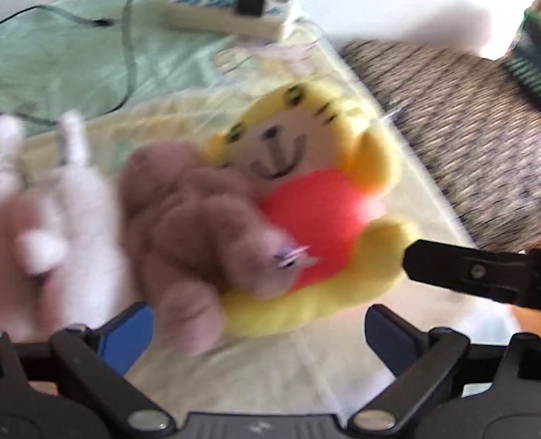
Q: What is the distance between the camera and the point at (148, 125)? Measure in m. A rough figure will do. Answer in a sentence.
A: From the lens, the point at (148, 125) is about 0.33 meters away.
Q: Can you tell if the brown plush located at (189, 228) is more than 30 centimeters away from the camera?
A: No
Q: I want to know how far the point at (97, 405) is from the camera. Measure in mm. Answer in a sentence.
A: The point at (97, 405) lies at roughly 63 millimeters from the camera.
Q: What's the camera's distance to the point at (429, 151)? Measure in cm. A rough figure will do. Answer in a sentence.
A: The point at (429, 151) is at a depth of 58 centimeters.
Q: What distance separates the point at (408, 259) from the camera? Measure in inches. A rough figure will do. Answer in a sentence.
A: From the viewpoint of this photo, the point at (408, 259) is 6 inches away.
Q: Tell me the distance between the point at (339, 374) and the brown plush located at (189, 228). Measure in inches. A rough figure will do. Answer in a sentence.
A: distance from the point at (339, 374) to the brown plush located at (189, 228) is roughly 5 inches
